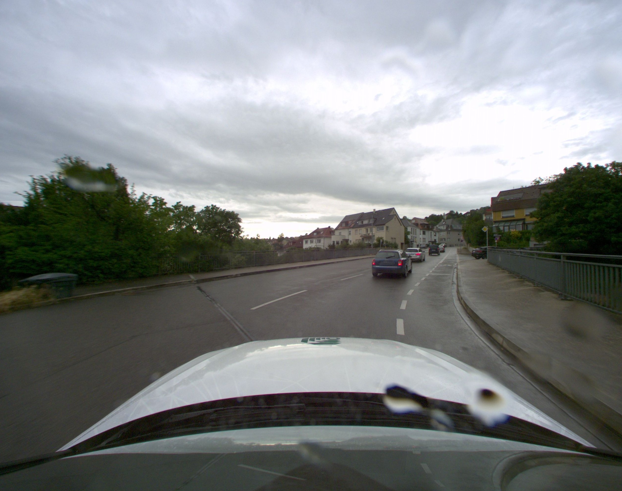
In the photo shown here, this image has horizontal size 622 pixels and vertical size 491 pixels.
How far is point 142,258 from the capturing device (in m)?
11.8

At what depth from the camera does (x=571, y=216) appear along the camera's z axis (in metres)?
19.5

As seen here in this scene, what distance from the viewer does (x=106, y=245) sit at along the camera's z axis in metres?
10.8

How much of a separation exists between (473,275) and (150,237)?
52.3 feet

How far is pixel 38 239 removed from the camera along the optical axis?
9.39 metres

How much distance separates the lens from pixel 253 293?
823cm

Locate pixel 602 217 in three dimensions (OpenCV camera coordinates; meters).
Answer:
(22.06, -2.11, 17.45)

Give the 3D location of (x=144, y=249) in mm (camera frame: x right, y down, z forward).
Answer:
(-8311, 210, 12167)

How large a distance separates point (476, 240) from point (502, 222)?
616 cm

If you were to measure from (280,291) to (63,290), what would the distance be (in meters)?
6.32

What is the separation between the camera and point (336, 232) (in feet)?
261

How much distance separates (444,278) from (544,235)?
17843mm

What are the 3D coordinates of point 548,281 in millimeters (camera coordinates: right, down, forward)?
(7193, 1064, 7017)

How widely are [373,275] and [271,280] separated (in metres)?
5.30

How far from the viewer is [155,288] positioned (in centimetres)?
955

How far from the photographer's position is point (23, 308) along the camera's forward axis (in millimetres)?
6149

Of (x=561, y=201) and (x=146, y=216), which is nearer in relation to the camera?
(x=146, y=216)

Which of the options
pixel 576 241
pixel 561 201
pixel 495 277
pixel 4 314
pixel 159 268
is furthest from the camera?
pixel 576 241

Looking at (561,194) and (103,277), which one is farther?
(561,194)

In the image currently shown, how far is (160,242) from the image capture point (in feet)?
40.8

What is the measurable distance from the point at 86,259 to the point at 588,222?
32.5m

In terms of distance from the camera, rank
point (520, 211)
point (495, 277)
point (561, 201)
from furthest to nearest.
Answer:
point (520, 211), point (561, 201), point (495, 277)

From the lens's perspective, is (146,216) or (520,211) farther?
(520,211)
